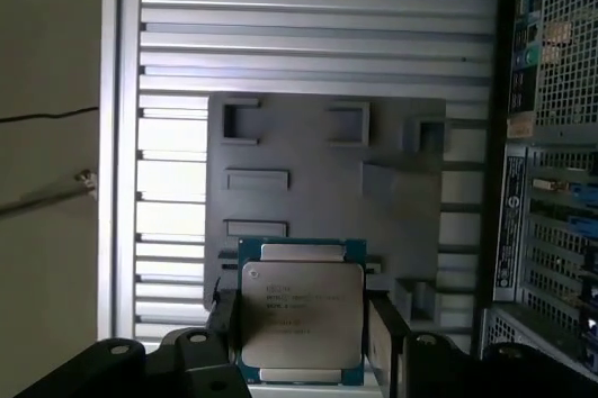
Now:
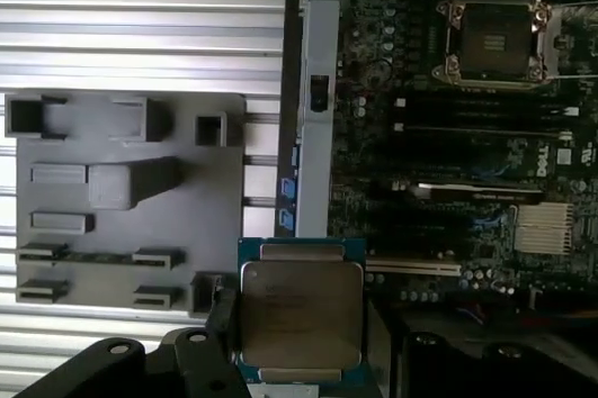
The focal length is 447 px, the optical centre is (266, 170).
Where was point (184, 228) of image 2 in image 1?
[382, 235]
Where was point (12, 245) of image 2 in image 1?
[200, 254]
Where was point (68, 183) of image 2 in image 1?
[268, 190]
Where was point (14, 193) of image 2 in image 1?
[202, 201]
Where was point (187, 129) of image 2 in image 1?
[390, 135]
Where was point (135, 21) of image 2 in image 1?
[334, 24]
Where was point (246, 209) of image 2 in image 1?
[443, 215]
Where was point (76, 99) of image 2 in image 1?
[272, 103]
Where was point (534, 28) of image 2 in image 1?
out of view
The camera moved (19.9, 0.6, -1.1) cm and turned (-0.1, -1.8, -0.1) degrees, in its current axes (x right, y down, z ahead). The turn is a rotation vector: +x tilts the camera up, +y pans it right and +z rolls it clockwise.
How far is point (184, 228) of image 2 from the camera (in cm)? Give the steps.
Same point in image 1: (382, 235)
Lens distortion: small
With the camera's turn undone = (382, 235) rotated by (0.1, 1.8, 0.1) degrees = (397, 235)
Disparity in x = 397 - 184 = 213 px
Pixels from centre = 397 - 266 = 131 px
Depth = (focal length * move right - pixels from centre * move ahead) / disparity = (447 * 19.9 - 131 * (-1.1)) / 213 = (8895.3 - (-144.1)) / 213 = 9039.4 / 213 = 42.4 cm
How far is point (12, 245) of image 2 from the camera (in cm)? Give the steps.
Same point in image 1: (200, 254)
Lens distortion: small
With the camera's turn undone = (200, 254) rotated by (0.1, 1.8, 0.1) degrees = (214, 253)
Disparity in x = 214 - 12 = 202 px
Pixels from centre = 214 - 266 = -52 px
Depth = (focal length * move right - pixels from centre * move ahead) / disparity = (447 * 19.9 - (-52) * (-1.1)) / 202 = (8895.3 - 57.2) / 202 = 8838.1 / 202 = 43.8 cm
